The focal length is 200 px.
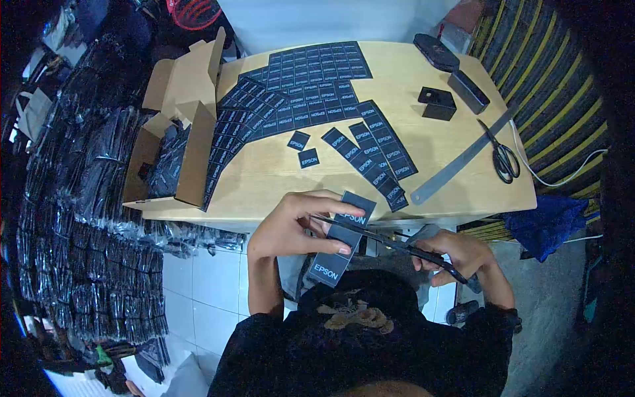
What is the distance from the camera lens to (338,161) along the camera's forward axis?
406 millimetres

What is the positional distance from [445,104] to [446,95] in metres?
0.026

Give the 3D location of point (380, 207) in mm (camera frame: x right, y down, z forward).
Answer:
(141, 14, 368)

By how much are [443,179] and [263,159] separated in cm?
39.7

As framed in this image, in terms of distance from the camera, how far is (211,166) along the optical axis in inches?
18.57

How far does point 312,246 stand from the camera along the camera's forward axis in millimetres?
232

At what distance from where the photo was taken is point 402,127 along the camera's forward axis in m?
0.400

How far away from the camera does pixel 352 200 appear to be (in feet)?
0.750

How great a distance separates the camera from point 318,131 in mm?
439

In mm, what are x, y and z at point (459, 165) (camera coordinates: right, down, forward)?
(345, -78, 355)

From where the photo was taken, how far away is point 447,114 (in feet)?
1.170

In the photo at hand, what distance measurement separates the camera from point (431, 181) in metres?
0.361

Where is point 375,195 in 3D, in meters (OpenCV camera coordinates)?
(0.133, -0.009, 0.375)

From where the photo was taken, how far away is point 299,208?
0.740ft

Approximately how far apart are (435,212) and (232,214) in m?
0.438

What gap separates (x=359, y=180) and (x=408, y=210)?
0.115 metres

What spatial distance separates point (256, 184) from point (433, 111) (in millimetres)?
430
